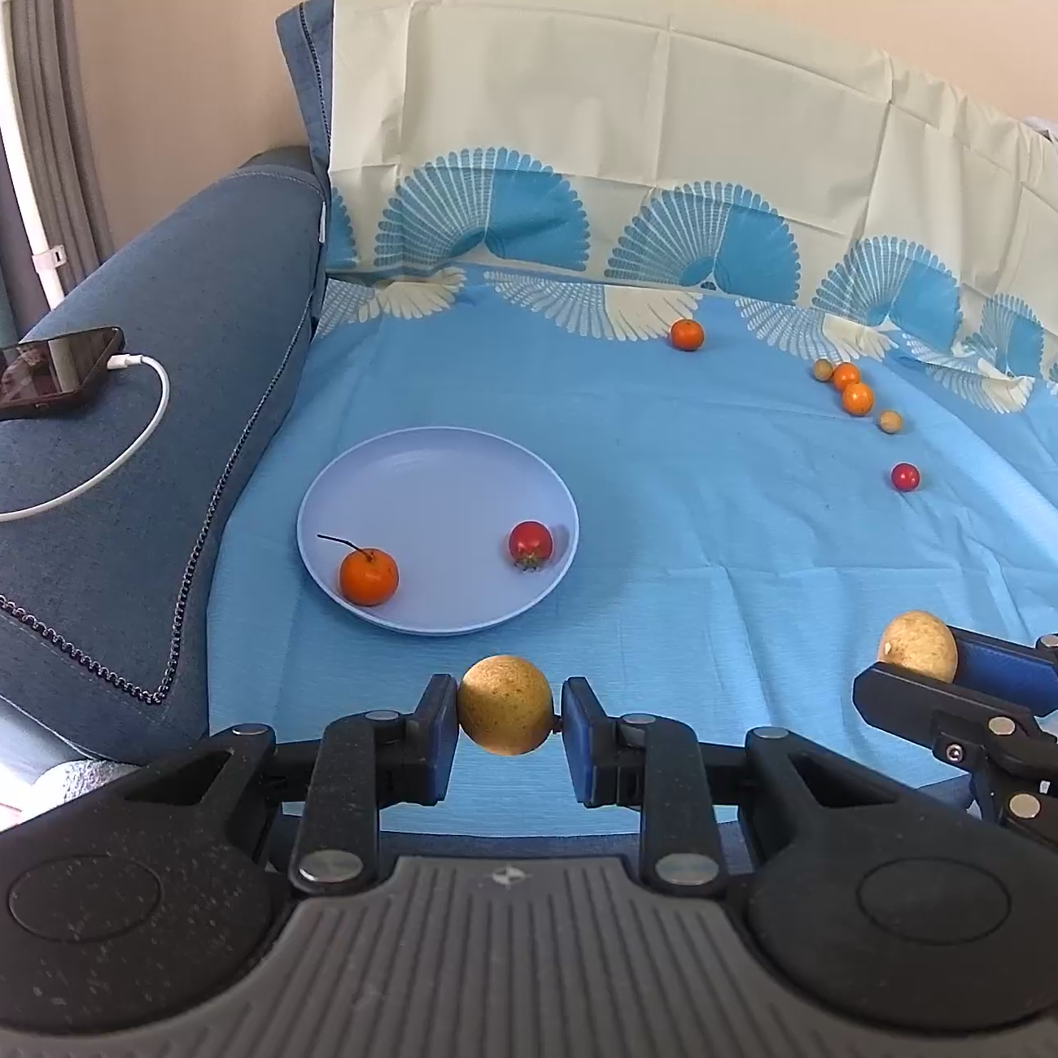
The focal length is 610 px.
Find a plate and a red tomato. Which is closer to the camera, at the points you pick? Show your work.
Plate: pixel (441, 455), depth ≈ 48.6 cm
Red tomato: pixel (531, 543), depth ≈ 41.5 cm
Comparison: 41.5 < 48.6
Answer: red tomato
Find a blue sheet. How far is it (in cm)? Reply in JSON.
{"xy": [692, 569], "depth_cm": 44.2}
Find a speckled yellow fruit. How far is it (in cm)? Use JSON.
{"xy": [504, 704], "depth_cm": 13.1}
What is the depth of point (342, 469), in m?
0.453
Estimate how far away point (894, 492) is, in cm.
52.3
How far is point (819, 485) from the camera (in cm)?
51.9
